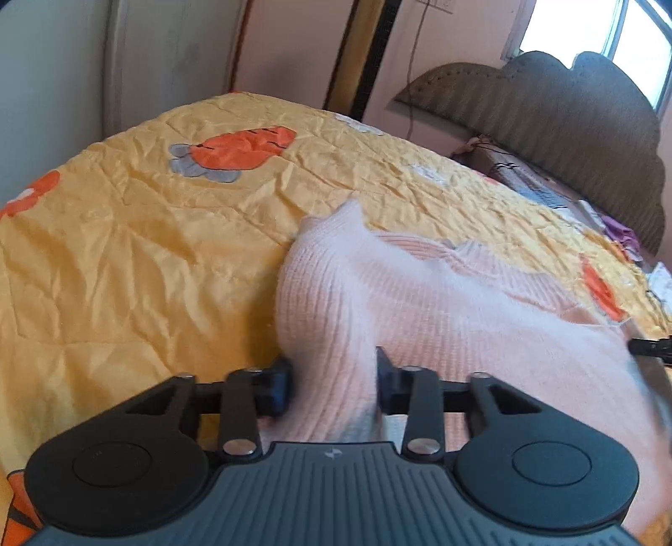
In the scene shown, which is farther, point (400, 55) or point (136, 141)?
point (400, 55)

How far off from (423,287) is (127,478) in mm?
181

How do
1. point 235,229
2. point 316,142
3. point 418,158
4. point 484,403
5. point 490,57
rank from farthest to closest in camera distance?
1. point 490,57
2. point 418,158
3. point 316,142
4. point 235,229
5. point 484,403

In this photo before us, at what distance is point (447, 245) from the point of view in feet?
1.002

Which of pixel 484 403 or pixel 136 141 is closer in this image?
pixel 484 403

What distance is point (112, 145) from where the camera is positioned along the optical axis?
266 mm

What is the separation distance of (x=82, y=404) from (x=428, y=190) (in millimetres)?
420

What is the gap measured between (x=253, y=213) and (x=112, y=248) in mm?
116

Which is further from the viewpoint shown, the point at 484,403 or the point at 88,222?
the point at 88,222

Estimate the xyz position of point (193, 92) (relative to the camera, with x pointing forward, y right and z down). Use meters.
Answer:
(0.899, -0.493, -0.668)

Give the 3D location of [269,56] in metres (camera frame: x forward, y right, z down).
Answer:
(1.070, -0.267, -0.944)

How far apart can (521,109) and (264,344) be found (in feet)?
4.734

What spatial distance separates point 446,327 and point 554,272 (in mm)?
308

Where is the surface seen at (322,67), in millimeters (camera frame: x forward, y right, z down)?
(1088, -40, -875)

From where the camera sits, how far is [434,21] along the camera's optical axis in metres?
0.887

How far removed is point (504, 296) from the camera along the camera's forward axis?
223 millimetres

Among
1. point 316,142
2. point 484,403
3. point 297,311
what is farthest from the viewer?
point 316,142

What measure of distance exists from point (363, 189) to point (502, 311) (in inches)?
8.14

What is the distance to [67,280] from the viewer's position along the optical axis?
0.471ft

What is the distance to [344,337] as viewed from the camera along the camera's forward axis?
0.388ft

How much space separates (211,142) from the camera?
0.324 meters

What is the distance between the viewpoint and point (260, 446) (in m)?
0.062

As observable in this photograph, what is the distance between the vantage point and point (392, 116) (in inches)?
46.13
